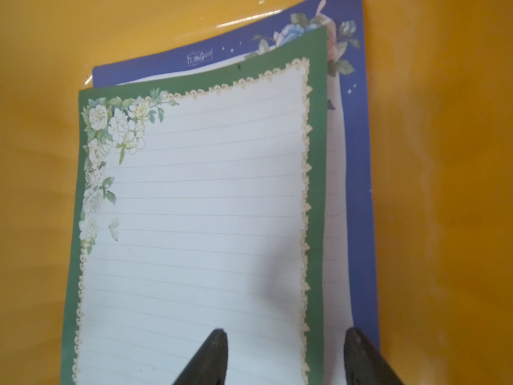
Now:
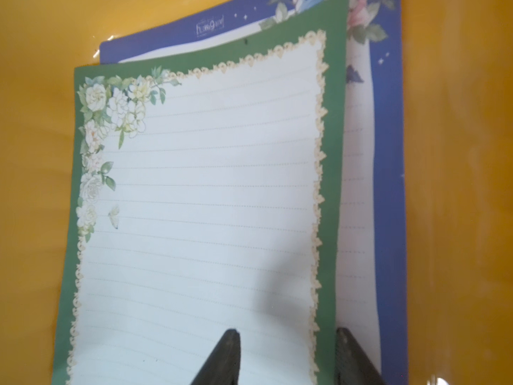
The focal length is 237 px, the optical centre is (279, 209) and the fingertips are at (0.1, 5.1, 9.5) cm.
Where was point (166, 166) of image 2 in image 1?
[166, 180]
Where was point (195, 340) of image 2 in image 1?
[193, 345]
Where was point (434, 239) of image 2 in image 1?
[396, 249]
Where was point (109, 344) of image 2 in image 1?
[110, 354]
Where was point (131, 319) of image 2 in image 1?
[131, 328]
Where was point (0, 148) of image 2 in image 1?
out of view
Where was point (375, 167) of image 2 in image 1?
[347, 183]
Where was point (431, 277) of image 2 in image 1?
[394, 283]
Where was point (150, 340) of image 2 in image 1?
[152, 346]
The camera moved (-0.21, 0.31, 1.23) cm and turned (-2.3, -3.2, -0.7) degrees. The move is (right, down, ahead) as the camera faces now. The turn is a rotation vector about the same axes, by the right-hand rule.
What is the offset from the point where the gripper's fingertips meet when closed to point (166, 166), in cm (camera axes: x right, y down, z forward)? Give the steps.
Match in image 1: (166, 180)
Lens distortion: small, but non-square pixels can throw off triangulation
Depth by eye ~ 12.7 cm
Right of the camera ~ -6.1 cm
Down from the camera ~ -2.1 cm
From the fingertips = (right, down, depth) - fingertips = (-6.1, -2.1, 12.7) - (0.1, 5.1, 9.5) = (-6.2, -7.2, 3.2) cm
Between the fingers? no
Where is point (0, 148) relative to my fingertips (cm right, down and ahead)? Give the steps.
Match in image 1: out of view, so can't triangulate
Depth by eye ~ 12.2 cm
Right of the camera ~ -14.4 cm
Down from the camera ~ -2.9 cm
From the fingertips = (right, down, depth) - fingertips = (-14.4, -2.9, 12.2) - (0.1, 5.1, 9.5) = (-14.5, -8.0, 2.7) cm
Between the fingers? no
